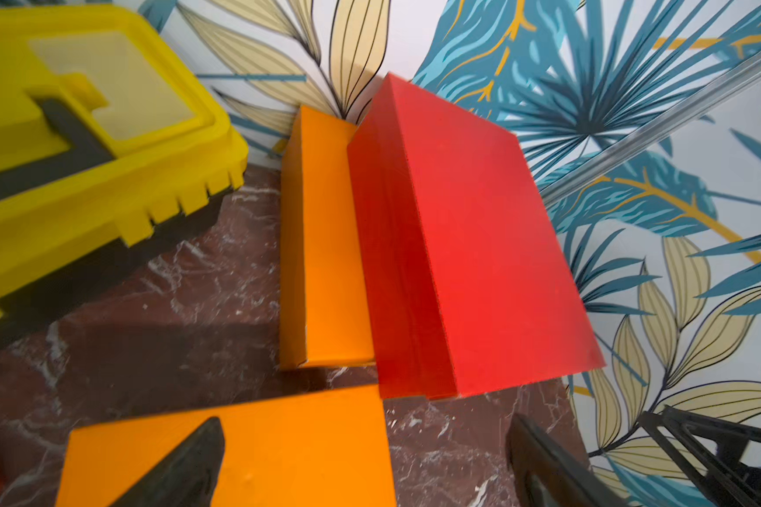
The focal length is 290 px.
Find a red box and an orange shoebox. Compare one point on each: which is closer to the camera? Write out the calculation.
Red box: pixel (478, 317), depth ≈ 26.8 cm
Orange shoebox: pixel (324, 332), depth ≈ 31.3 cm
Comparison: 26.8 < 31.3
Closer: red box
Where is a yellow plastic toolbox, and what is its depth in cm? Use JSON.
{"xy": [93, 144], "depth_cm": 21.4}
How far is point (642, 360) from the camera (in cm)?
60.8
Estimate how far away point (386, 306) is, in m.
0.320
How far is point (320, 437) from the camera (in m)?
0.269
